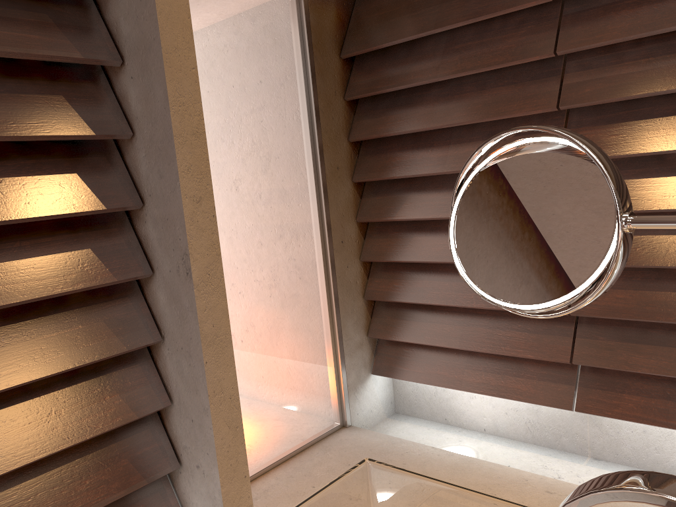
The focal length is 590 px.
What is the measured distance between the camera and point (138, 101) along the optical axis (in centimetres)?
154

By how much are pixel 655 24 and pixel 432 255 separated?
1.17 metres

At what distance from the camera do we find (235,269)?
2286 mm

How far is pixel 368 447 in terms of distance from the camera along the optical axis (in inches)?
99.9

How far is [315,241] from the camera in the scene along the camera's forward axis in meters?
2.63

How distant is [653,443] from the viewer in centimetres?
224

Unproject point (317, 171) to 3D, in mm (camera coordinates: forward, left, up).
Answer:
(2619, 90, 368)

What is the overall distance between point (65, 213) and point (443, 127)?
154 centimetres

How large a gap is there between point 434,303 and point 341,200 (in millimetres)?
634

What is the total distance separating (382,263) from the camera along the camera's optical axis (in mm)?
2835

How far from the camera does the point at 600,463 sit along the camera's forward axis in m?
2.35

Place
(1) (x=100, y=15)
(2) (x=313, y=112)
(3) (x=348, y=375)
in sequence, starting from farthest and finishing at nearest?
1. (3) (x=348, y=375)
2. (2) (x=313, y=112)
3. (1) (x=100, y=15)

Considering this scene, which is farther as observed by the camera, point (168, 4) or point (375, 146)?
point (375, 146)

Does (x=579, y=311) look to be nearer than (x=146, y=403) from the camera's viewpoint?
No

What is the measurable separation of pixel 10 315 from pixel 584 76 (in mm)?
1945

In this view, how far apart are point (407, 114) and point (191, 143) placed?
1287 millimetres

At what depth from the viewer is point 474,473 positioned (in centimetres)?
224

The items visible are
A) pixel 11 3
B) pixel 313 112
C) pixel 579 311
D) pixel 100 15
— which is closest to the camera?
pixel 11 3

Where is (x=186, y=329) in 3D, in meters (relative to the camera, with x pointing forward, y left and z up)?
(1.57, 0.41, -0.20)

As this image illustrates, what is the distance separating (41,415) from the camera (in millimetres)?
1442

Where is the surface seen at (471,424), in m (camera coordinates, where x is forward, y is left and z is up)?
(2.76, -0.63, -0.81)

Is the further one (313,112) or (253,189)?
(313,112)

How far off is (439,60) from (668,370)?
4.74 feet
